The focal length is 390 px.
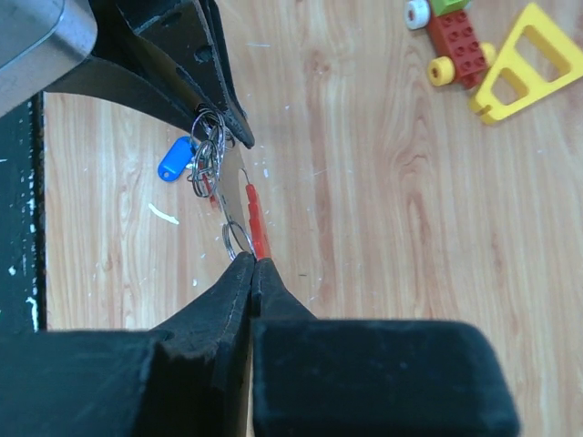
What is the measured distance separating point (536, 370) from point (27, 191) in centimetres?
52.7

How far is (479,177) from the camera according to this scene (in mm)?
412

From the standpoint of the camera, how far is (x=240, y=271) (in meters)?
0.123

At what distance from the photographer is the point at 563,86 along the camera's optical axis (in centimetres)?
41.6

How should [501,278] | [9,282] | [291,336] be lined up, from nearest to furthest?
[291,336], [9,282], [501,278]

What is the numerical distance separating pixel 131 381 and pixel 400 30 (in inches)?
17.89

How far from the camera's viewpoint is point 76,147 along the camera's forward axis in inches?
14.29

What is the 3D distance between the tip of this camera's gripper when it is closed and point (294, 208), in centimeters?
23.8

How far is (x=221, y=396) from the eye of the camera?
62mm

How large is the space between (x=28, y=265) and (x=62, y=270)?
31 mm

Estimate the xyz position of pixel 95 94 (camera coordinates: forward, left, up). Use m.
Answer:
(0.147, 0.077, 0.049)

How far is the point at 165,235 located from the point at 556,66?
0.445 meters

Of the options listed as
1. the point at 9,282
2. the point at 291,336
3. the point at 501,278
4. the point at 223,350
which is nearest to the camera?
the point at 291,336

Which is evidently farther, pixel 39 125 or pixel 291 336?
pixel 39 125

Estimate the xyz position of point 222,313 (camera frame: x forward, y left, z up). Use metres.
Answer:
(0.088, 0.016, -0.022)

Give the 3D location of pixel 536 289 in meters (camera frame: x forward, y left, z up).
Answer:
(0.410, -0.249, -0.073)

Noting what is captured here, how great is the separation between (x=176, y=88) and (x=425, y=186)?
298 mm

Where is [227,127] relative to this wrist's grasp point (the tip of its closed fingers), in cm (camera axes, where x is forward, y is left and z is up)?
(5.3, 1.9, 6.4)

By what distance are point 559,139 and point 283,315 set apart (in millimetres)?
456

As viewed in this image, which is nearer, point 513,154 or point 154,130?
point 154,130

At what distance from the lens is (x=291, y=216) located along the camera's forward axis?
38.4 centimetres

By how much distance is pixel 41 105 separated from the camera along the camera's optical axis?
364 mm

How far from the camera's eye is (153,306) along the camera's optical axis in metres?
0.361

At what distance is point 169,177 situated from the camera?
368 millimetres

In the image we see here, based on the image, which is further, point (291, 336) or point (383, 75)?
point (383, 75)

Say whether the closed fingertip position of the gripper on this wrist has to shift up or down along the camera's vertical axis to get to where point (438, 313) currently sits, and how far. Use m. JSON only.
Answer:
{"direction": "down", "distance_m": 0.077}

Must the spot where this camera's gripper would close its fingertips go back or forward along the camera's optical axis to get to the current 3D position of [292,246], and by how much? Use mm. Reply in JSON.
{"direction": "forward", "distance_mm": 233}
